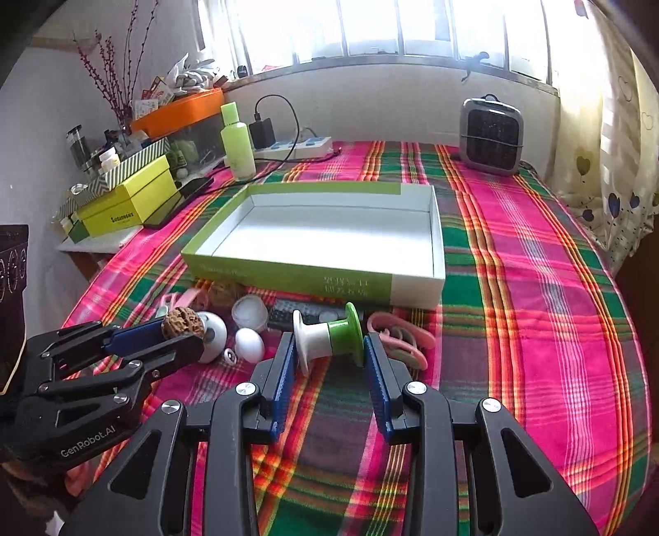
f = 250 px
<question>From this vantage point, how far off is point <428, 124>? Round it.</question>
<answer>52 cm</answer>
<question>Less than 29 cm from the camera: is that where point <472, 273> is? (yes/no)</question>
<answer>yes</answer>
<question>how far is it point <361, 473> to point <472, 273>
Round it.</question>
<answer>19 cm</answer>
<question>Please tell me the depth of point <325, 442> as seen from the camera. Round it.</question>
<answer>13 cm</answer>
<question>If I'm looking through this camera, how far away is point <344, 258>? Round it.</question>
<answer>24 cm</answer>
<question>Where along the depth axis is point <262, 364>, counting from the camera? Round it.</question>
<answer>10 cm</answer>
